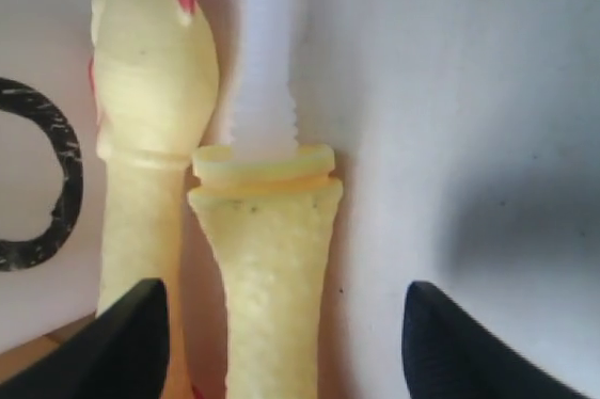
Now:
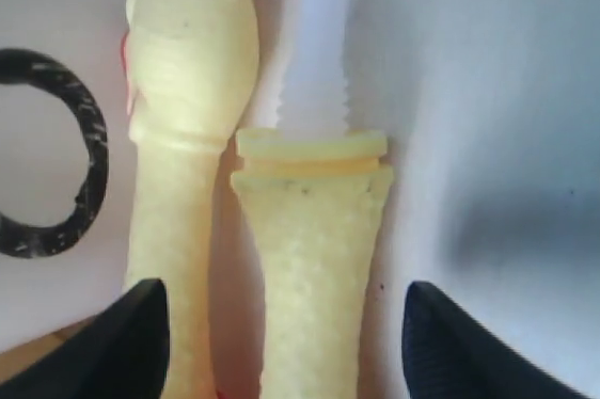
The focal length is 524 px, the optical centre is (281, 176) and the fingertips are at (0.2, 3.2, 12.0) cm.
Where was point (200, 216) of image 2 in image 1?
[167, 228]
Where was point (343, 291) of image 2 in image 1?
[297, 298]
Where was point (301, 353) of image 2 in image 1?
[259, 356]
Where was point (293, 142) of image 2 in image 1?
[242, 163]
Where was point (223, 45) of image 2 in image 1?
[180, 69]
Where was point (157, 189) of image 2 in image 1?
[125, 205]
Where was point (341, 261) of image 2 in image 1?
[293, 272]
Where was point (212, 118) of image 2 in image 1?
[174, 138]
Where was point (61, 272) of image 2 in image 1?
[40, 282]
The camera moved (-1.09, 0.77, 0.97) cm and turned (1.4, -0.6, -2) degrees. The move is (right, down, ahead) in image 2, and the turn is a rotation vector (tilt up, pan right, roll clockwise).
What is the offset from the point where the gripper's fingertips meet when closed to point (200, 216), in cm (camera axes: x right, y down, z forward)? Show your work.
Match in image 1: (167, 228)
Lens distortion: small
Without the rotation = (167, 228) rotated by (-1.4, 0.6, 2) degrees = (170, 237)
Parallax in x = 170 - 200 = -30 px
Pixels from centre = 170 - 281 = -111 px
Depth = (focal length * move right - pixels from centre * move ahead) / parallax = (524 * (-1.09) - (-111) * 0.97) / (-30) = (-571.16 - (-107.67)) / (-30) = -463.49 / (-30) = 15.4 cm
Right of the camera = (x - centre x) * depth / focal length = (200 - 281) * 15.4 / 524 = -2.4 cm
Down from the camera = (y - centre y) * depth / focal length = (216 - 176) * 15.4 / 524 = 1.2 cm
Offset = (right, down, depth) - fingertips = (-2.4, 1.2, 15.4) - (0.2, 3.2, 12.0) = (-2.6, -2.0, 3.4) cm
Between the fingers? no
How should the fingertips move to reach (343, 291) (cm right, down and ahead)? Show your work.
Match in image 1: (297, 298)
Lens distortion: small
Without the rotation = (297, 298) rotated by (-1.4, 0.6, 2) degrees = (298, 312)
Parallax in x = 298 - 343 = -45 px
Pixels from centre = 298 - 281 = 17 px
Depth = (focal length * move right - pixels from centre * move ahead) / parallax = (524 * (-1.09) - 17 * 0.97) / (-45) = (-571.16 - 16.49) / (-45) = -587.65 / (-45) = 13.1 cm
Right of the camera = (x - centre x) * depth / focal length = (343 - 281) * 13.1 / 524 = 1.5 cm
Down from the camera = (y - centre y) * depth / focal length = (291 - 176) * 13.1 / 524 = 2.9 cm
Offset = (right, down, depth) - fingertips = (1.5, 2.9, 13.1) - (0.2, 3.2, 12.0) = (1.3, -0.3, 1.1) cm
Between the fingers? maybe
